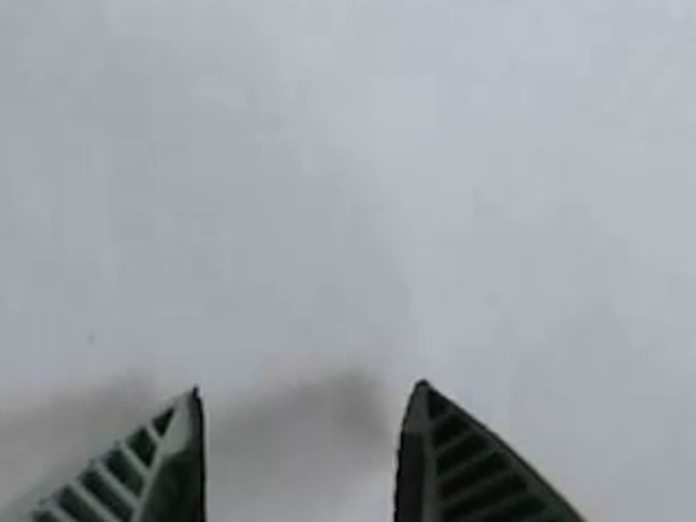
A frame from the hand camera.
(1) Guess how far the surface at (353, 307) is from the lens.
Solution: 0.134 meters
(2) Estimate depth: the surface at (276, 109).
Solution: 0.132 meters
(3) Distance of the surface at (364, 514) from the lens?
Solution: 0.133 meters
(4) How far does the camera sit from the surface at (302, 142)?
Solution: 0.133 meters
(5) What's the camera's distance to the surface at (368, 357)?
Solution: 0.134 meters
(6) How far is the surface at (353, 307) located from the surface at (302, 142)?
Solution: 0.023 meters
